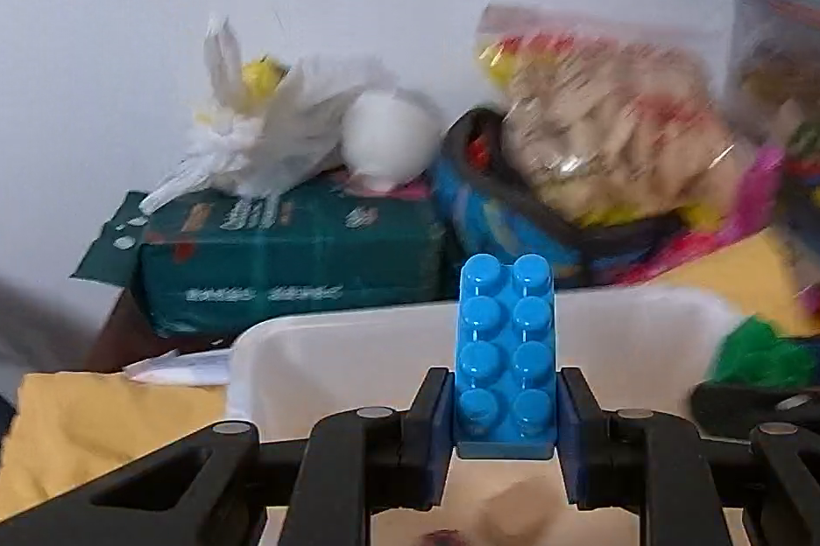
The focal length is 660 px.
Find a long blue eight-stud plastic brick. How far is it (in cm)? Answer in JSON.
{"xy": [505, 339], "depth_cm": 14.9}
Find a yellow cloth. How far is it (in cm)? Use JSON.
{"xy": [77, 426], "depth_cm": 35.2}
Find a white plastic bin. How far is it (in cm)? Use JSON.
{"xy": [642, 347], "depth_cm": 38.7}
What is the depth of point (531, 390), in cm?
13.7
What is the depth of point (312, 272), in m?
0.533
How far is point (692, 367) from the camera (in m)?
0.386
